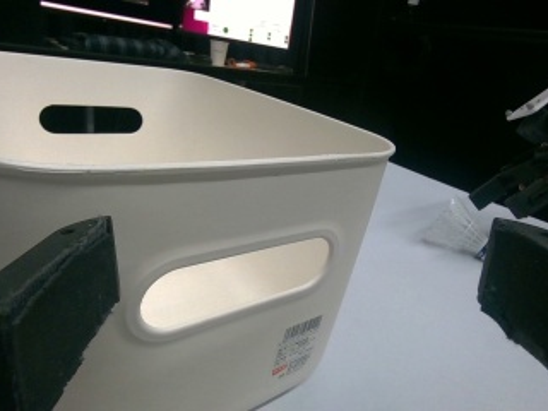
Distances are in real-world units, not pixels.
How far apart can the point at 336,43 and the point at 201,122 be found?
1060 millimetres

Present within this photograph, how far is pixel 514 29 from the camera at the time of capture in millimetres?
934

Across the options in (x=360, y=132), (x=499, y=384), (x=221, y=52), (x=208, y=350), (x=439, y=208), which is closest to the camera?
(x=208, y=350)

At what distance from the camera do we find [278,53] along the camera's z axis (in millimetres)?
1185

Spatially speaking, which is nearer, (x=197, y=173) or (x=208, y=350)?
(x=197, y=173)

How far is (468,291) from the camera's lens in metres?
0.351

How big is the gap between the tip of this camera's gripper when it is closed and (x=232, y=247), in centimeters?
3.5

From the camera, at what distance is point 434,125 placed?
1.129 meters

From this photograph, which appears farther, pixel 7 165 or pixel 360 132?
pixel 360 132

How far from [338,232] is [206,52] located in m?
1.058

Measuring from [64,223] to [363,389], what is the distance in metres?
0.204

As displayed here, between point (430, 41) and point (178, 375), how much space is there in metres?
1.226

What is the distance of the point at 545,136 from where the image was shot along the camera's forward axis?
16.18 inches

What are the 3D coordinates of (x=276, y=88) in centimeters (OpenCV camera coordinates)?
(0.7, -37.1, 117.5)

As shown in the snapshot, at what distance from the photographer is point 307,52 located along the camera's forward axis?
1.193 metres

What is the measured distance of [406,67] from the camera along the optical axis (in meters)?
1.189

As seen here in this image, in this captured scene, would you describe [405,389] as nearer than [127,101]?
Yes

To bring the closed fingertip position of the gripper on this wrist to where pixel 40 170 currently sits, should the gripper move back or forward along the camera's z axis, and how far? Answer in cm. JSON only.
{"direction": "back", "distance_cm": 2.1}

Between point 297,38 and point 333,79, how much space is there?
0.631ft

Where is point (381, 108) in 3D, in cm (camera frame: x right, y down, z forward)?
(36.5, -33.1, 127.8)

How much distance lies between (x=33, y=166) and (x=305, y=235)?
10.5 centimetres

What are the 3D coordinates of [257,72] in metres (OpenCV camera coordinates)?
(-0.049, -0.397, 1.110)

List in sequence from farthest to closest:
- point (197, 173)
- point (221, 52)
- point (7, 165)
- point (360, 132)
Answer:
point (221, 52), point (360, 132), point (197, 173), point (7, 165)

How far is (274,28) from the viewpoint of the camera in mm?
1126

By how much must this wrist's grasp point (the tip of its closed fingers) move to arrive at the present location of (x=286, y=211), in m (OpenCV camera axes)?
(-0.002, -0.005, 0.035)

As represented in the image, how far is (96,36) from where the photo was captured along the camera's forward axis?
885mm

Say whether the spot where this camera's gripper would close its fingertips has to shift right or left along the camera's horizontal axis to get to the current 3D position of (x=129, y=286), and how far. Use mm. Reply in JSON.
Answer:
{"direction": "left", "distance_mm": 54}
